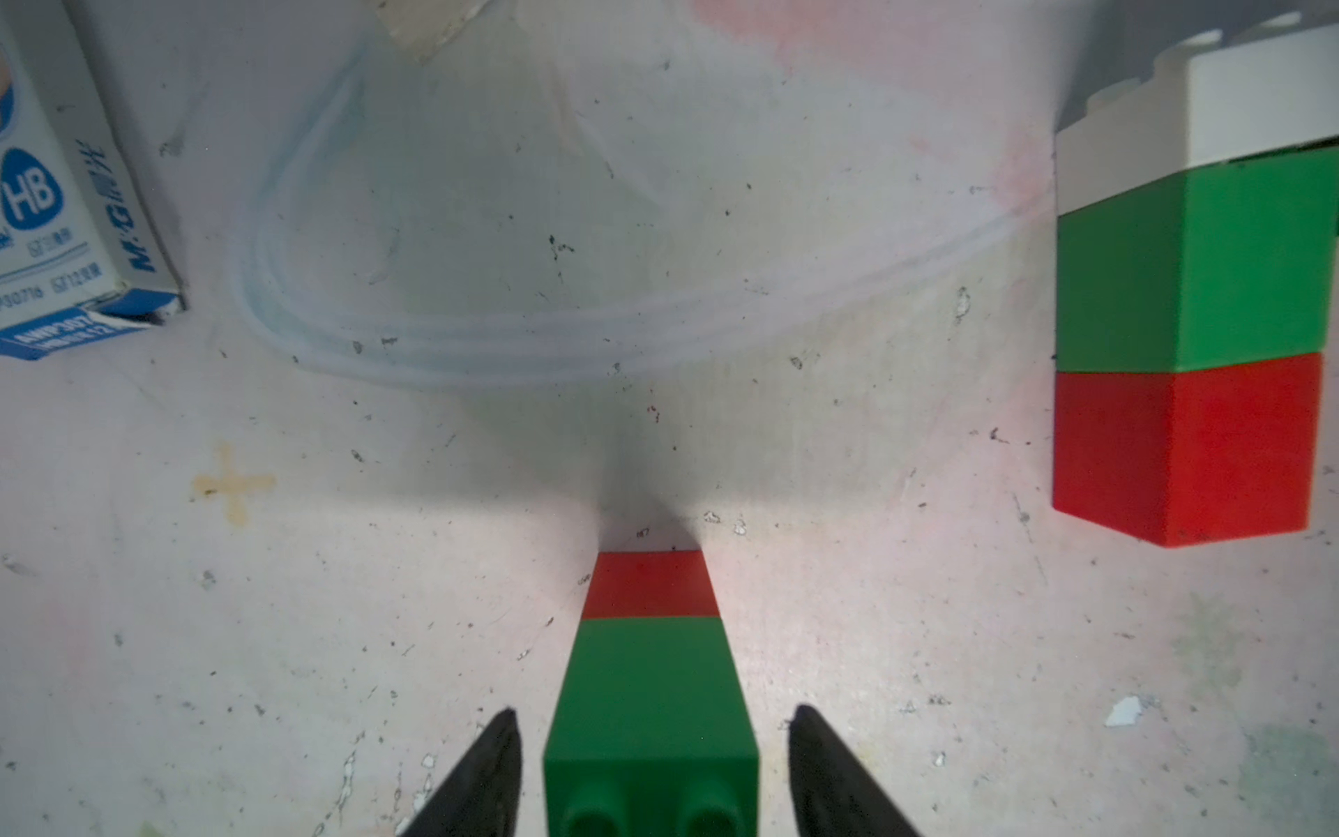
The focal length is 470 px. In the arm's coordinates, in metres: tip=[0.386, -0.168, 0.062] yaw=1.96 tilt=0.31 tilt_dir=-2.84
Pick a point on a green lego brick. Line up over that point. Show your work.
Green lego brick: pixel (1197, 263)
Going straight down, the gripper lands at: (650, 597)
Offset right in the picture ≈ 0.116 m
Offset up in the picture ≈ 0.084 m
Picture right, in the arm's axes = (cos(yaw), sin(yaw)) = (cos(1.96), sin(1.96)) = (-0.379, 0.925)
Picture up, in the arm's axes = (-sin(yaw), cos(yaw)) = (-0.925, -0.379)
Move = offset right × picture right + offset up × picture up = 0.116 × (-0.379, 0.925) + 0.084 × (-0.925, -0.379) = (-0.122, 0.075) m
New position = tip + move = (0.386, -0.168) + (-0.122, 0.075) = (0.264, -0.093) m
Length of the move = √((-0.122)² + 0.075²) = 0.143 m
Already lined up (within 0.02 m)? 0.143 ≥ 0.02, so no
